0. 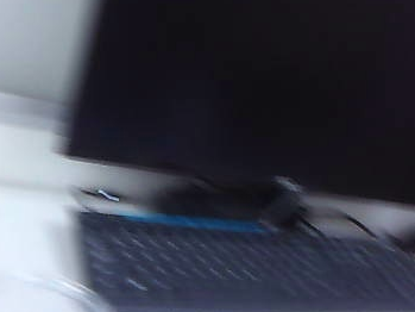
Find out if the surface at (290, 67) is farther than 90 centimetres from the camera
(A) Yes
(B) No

(B) No

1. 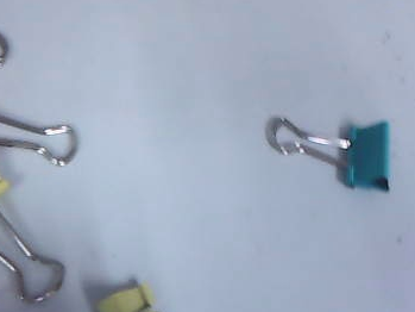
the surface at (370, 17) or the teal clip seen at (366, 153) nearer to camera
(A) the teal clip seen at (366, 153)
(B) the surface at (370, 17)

(A) the teal clip seen at (366, 153)

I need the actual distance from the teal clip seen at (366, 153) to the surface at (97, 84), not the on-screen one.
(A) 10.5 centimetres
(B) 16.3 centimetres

(A) 10.5 centimetres

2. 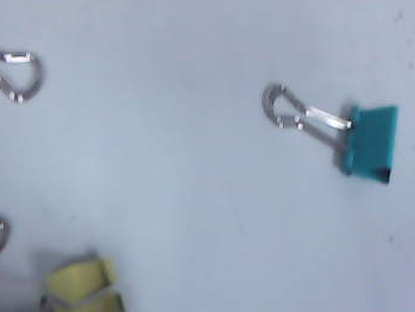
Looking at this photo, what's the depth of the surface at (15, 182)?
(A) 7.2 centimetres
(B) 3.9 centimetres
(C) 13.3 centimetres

(C) 13.3 centimetres

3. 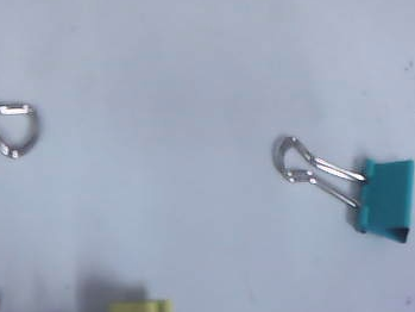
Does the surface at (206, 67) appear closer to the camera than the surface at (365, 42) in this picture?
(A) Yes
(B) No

(A) Yes

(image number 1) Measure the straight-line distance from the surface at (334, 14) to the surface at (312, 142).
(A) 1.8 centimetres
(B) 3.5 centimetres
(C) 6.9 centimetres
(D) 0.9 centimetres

(C) 6.9 centimetres

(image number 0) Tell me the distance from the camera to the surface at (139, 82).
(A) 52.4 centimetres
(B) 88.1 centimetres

(A) 52.4 centimetres

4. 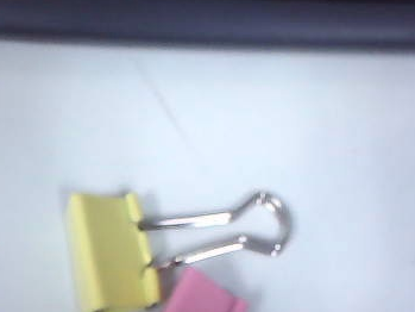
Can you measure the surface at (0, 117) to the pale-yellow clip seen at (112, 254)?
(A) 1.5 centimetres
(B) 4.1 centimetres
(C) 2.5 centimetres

(B) 4.1 centimetres

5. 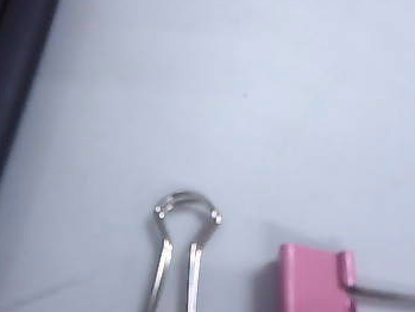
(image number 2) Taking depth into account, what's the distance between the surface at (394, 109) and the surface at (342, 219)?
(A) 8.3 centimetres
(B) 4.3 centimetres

(B) 4.3 centimetres

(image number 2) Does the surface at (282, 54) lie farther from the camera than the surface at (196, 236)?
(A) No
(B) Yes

(B) Yes

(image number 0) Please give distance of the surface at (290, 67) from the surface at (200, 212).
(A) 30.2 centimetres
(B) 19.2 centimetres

(B) 19.2 centimetres

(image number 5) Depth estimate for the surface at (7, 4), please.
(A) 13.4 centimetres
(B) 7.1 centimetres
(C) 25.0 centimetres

(A) 13.4 centimetres

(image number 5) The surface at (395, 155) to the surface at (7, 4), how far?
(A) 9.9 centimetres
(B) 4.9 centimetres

(A) 9.9 centimetres

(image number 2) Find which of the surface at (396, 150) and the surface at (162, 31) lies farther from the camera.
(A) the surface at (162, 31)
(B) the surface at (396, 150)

(B) the surface at (396, 150)

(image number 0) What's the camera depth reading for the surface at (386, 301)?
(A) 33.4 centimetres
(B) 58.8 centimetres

(B) 58.8 centimetres

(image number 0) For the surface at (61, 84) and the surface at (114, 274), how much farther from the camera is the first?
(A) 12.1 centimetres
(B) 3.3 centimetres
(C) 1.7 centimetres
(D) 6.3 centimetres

(A) 12.1 centimetres

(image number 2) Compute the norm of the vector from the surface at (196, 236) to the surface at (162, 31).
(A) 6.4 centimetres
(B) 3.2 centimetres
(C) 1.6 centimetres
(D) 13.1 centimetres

(A) 6.4 centimetres

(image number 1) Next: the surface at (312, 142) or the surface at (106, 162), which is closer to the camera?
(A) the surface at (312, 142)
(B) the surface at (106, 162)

(B) the surface at (106, 162)

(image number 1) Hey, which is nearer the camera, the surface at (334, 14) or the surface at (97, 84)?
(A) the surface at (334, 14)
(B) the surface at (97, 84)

(B) the surface at (97, 84)

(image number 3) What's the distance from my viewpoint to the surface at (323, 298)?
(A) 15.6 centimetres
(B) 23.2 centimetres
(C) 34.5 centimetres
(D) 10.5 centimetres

(A) 15.6 centimetres

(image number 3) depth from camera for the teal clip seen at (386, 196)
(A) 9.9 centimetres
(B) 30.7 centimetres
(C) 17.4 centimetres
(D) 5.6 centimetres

(C) 17.4 centimetres

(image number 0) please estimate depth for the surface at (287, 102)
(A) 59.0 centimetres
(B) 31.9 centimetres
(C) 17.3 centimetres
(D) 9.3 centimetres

(A) 59.0 centimetres

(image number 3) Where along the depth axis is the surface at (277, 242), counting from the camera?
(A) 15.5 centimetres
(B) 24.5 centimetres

(A) 15.5 centimetres

